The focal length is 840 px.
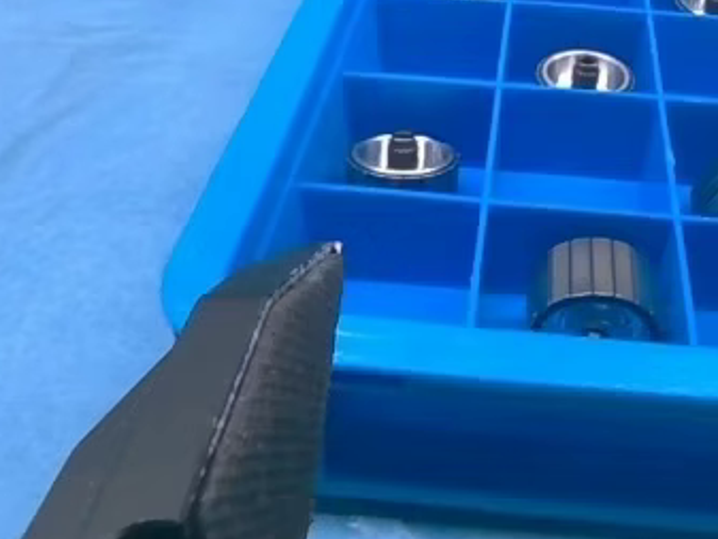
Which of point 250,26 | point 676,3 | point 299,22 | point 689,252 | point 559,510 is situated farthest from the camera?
point 250,26

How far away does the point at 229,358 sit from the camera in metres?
0.07

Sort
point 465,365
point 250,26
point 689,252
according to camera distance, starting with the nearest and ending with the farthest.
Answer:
1. point 465,365
2. point 689,252
3. point 250,26

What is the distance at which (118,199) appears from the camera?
11.10 inches

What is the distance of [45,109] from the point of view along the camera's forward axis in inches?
12.81

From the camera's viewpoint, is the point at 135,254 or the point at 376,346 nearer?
the point at 376,346

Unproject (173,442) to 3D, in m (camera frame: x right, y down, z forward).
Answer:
(-0.014, 0.013, 0.068)

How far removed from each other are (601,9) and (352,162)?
0.11 metres

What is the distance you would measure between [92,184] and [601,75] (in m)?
0.17

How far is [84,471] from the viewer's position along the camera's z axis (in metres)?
0.07

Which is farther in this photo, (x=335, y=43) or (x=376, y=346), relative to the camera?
(x=335, y=43)

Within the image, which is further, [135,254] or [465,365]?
[135,254]

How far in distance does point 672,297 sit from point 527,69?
12.3cm

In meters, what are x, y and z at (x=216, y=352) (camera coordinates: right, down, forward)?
(-0.012, 0.007, 0.076)

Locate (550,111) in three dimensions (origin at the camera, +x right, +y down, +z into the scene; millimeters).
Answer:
(59, -48, 249)

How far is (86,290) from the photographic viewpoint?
253mm

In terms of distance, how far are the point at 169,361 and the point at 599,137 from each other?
20.4 cm

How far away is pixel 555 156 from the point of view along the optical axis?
0.848ft

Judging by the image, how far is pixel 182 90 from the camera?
1.077 feet

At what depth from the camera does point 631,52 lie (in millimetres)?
279

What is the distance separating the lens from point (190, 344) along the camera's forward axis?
7.8 cm

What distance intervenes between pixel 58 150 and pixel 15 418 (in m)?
0.12

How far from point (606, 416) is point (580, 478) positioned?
0.02 metres
